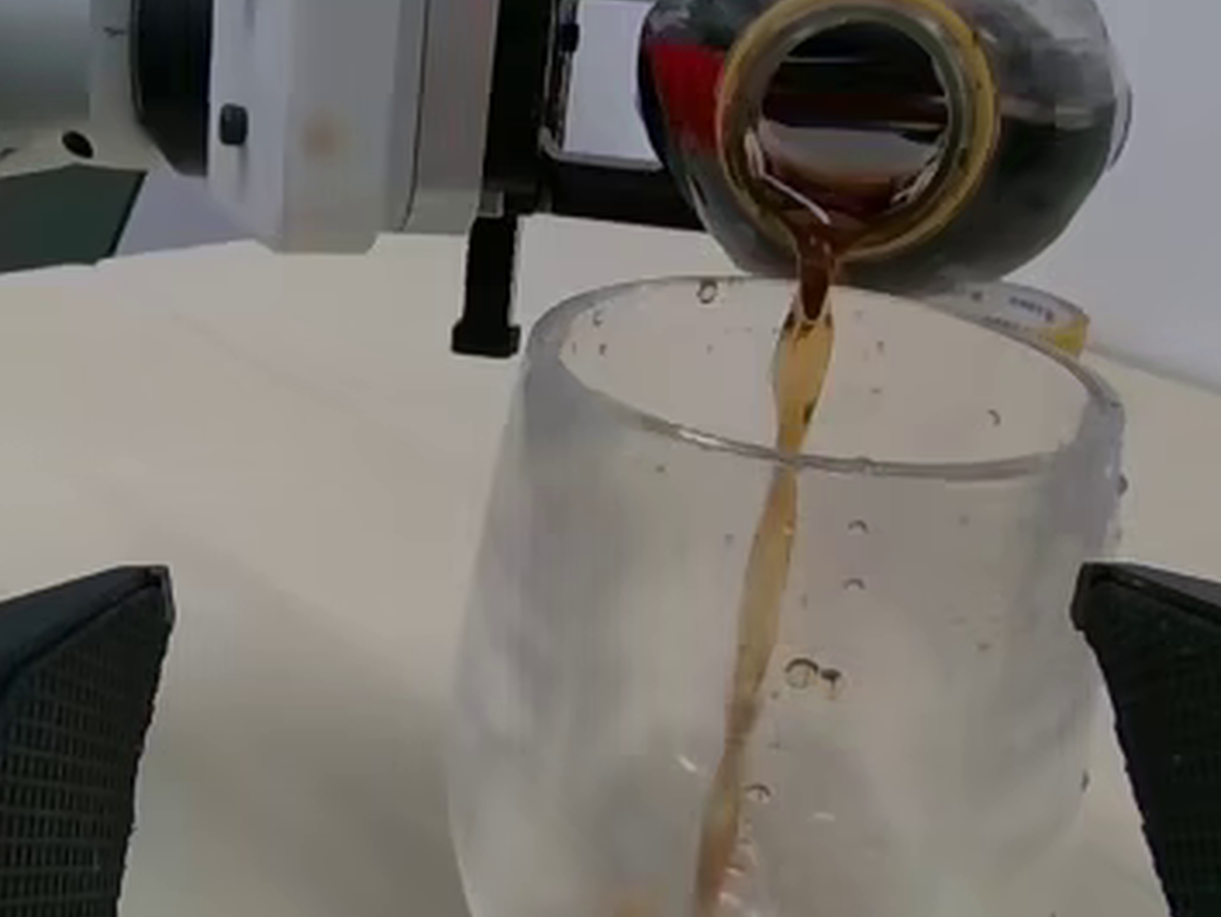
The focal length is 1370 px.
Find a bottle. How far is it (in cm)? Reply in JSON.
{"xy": [891, 91], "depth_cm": 15.0}
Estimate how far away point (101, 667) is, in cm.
8.7
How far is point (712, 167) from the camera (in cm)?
16.7
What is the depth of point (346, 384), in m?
0.56
